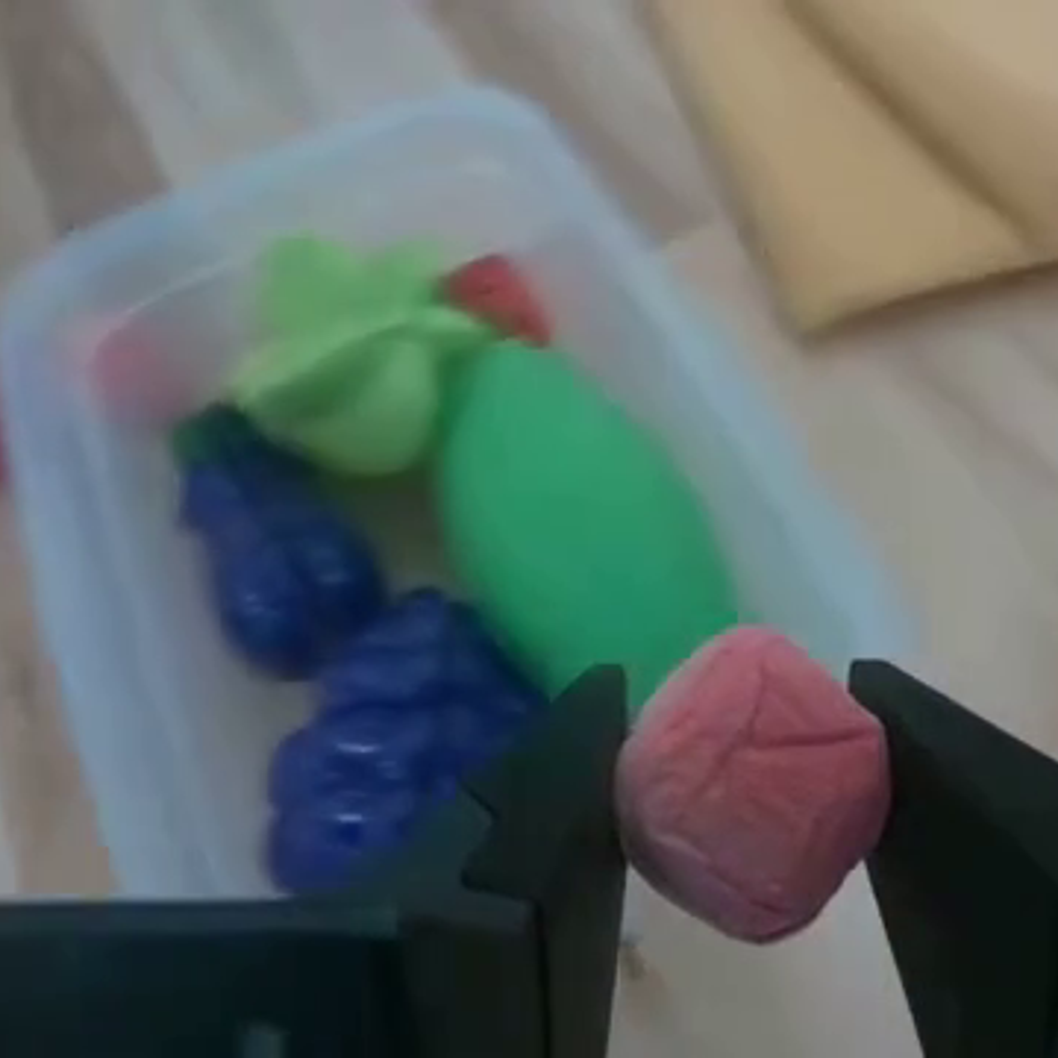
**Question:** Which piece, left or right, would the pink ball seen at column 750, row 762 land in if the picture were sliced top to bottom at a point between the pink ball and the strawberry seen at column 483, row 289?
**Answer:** Right.

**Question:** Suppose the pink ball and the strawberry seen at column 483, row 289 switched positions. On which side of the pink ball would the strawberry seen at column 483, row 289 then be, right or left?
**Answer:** Right.

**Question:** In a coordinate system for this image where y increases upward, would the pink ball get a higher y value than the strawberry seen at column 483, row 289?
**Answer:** No.

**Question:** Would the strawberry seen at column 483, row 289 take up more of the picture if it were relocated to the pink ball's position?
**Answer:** Yes.

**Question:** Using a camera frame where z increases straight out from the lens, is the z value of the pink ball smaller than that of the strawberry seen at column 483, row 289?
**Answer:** Yes.

